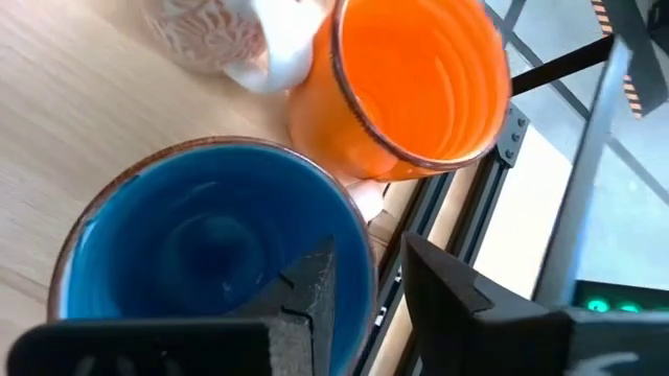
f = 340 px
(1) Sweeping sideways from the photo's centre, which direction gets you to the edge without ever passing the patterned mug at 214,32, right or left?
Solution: right
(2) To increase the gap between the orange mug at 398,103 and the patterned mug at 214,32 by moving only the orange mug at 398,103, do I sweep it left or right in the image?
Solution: right
